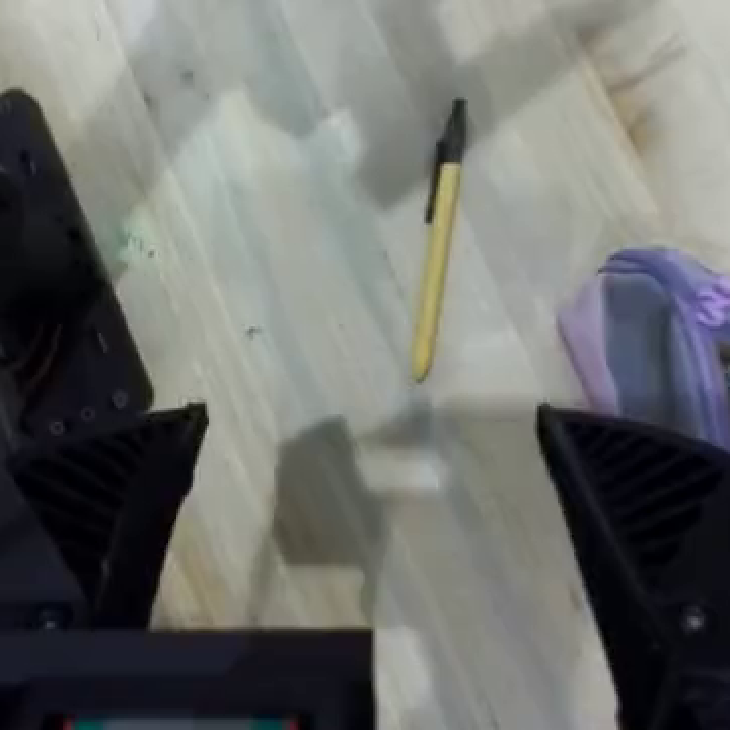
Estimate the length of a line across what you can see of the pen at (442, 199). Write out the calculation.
True span ~ 14.9 cm
Edge pixels: (416, 380), (458, 99)
Apparent span = sqrt((458 - 416)**2 + (380 - 99)**2) = 284 px
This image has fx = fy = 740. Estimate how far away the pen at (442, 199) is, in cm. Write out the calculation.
Distance from the camera = focal length * true span / apparent span = 740 * 14.9 / 284 = 38.8 cm
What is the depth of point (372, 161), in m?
0.400
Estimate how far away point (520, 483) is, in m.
0.383
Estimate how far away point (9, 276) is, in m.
0.344
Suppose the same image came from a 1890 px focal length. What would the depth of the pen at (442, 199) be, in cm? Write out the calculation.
Distance from the camera = focal length * true span / apparent span = 1890 * 14.9 / 284 = 99.2 cm
